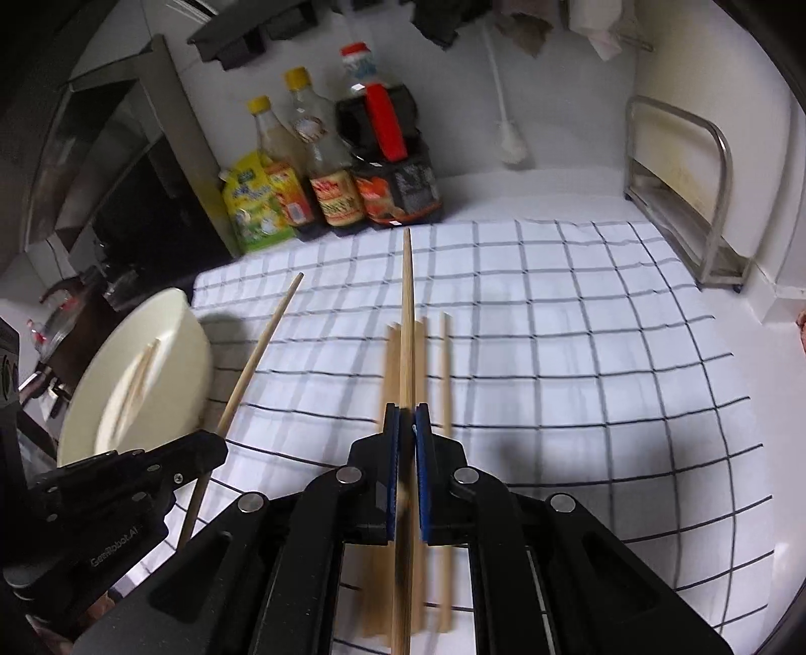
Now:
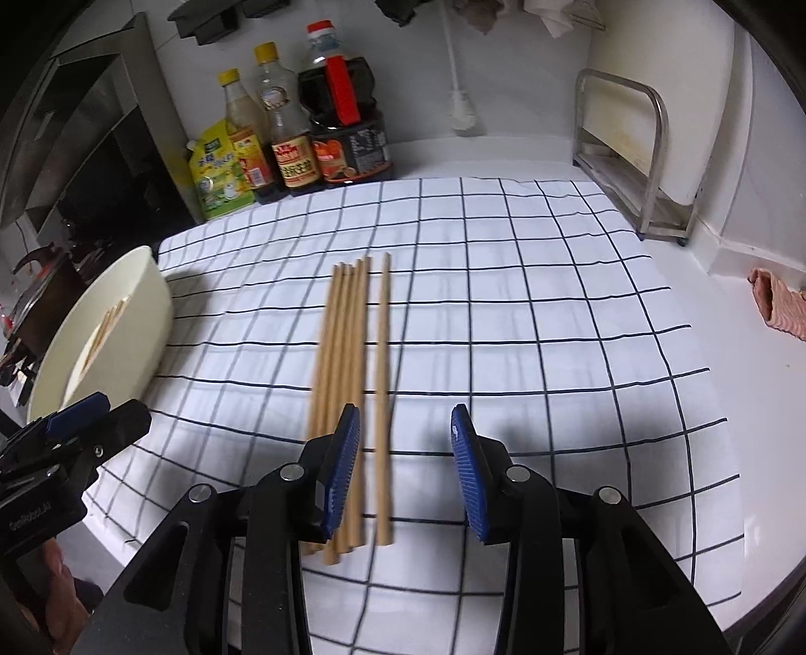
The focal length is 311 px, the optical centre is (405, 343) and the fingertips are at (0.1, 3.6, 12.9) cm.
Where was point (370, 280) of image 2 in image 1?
[428, 348]
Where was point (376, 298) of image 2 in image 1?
[437, 372]
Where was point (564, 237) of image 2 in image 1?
[629, 295]
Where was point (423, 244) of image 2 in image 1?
[483, 303]
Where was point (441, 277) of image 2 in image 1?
[504, 346]
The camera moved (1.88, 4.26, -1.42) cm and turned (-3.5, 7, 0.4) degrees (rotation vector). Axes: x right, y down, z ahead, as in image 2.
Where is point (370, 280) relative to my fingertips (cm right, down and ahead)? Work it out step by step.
Match in image 1: (428, 348)
Lens distortion: small
Without the rotation = (428, 348) rotated by (3.5, -7, -0.4) degrees = (390, 329)
Disparity in y = 329 - 280 = 49 px
Pixels from centre = 329 - 343 = -14 px
Depth = (focal length * move down - pixels from centre * move ahead) / disparity = (311 * 4.26 - (-14) * (-1.42)) / 49 = (1324.86 - 19.88) / 49 = 1304.98 / 49 = 26.6 cm
Right of the camera = (x - centre x) * depth / focal length = (370 - 405) * 26.6 / 311 = -3.0 cm
Down from the camera = (y - centre y) * depth / focal length = (280 - 343) * 26.6 / 311 = -5.4 cm
From the fingertips = (right, down, depth) - fingertips = (-3.0, -5.4, 26.6) - (0.1, 3.6, 12.9) = (-3.1, -9.0, 13.7) cm
Would the fingertips close on that exact spot? no
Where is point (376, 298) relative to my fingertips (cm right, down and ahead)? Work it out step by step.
Match in image 1: (437, 372)
Lens distortion: small
Without the rotation = (437, 372) rotated by (3.5, -7, -0.4) degrees = (399, 353)
Disparity in y = 353 - 298 = 55 px
Pixels from centre = 353 - 343 = 10 px
Depth = (focal length * move down - pixels from centre * move ahead) / disparity = (311 * 4.26 - 10 * (-1.42)) / 55 = (1324.86 - (-14.2)) / 55 = 1339.06 / 55 = 24.3 cm
Right of the camera = (x - centre x) * depth / focal length = (376 - 405) * 24.3 / 311 = -2.3 cm
Down from the camera = (y - centre y) * depth / focal length = (298 - 343) * 24.3 / 311 = -3.5 cm
From the fingertips = (right, down, depth) - fingertips = (-2.3, -3.5, 24.3) - (0.1, 3.6, 12.9) = (-2.4, -7.1, 11.4) cm
Would the fingertips close on that exact spot? no
